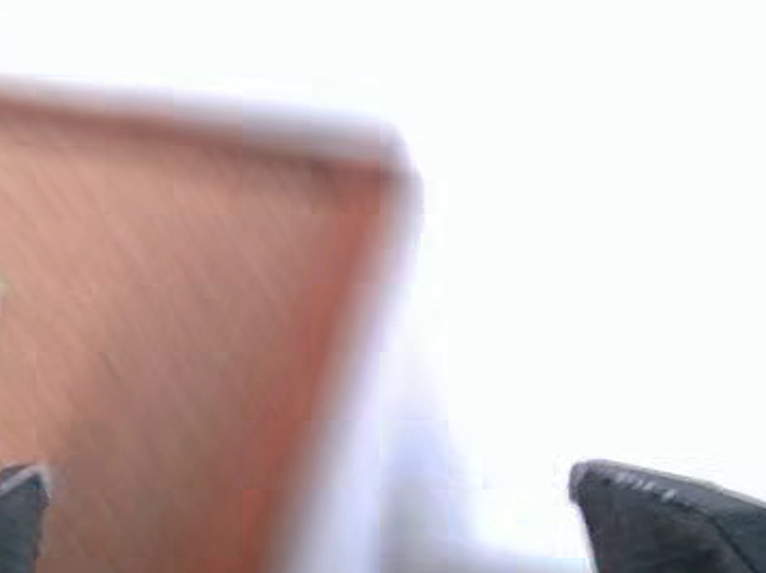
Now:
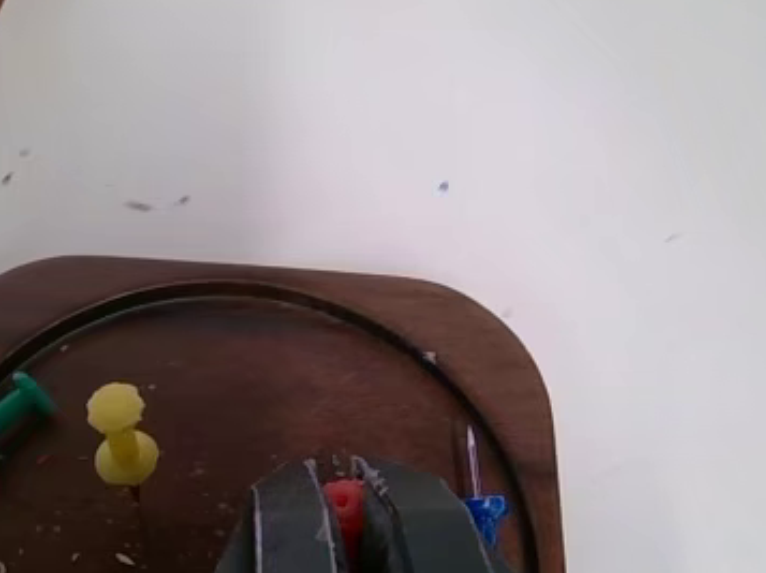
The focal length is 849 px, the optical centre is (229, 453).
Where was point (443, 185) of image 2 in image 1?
out of view
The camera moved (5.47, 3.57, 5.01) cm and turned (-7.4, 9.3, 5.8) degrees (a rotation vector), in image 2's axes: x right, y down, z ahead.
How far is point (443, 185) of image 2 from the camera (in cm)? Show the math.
Same point in image 1: out of view, so can't triangulate
Estimated depth: about 15.5 cm
